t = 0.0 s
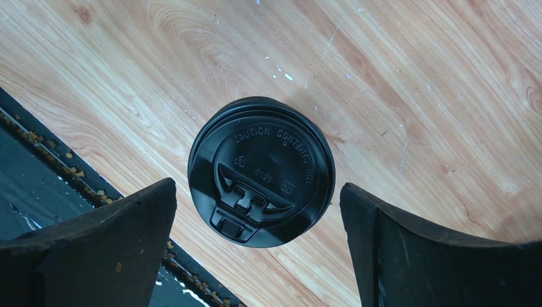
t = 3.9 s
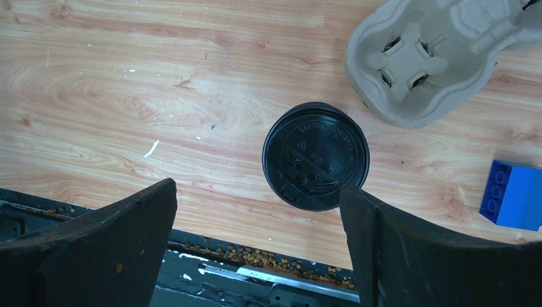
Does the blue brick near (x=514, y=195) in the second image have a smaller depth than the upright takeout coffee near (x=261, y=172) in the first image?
No
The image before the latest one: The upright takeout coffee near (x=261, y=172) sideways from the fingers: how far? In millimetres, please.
2 right
